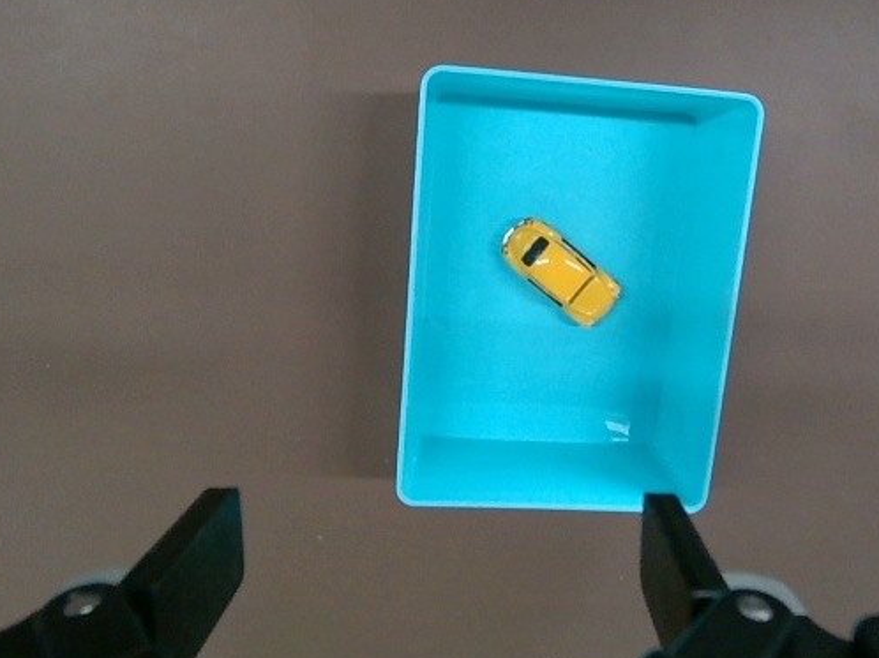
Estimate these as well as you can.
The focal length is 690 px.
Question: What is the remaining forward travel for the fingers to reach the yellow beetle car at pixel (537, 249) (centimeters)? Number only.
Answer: 38.0

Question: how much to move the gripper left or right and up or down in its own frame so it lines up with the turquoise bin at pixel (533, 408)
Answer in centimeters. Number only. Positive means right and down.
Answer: +5.1, +12.2

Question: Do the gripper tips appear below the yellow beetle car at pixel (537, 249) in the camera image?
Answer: yes

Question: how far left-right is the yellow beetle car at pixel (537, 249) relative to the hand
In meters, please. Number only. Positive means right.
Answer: +0.049

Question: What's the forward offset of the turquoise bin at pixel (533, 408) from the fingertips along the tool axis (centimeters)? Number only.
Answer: 43.0

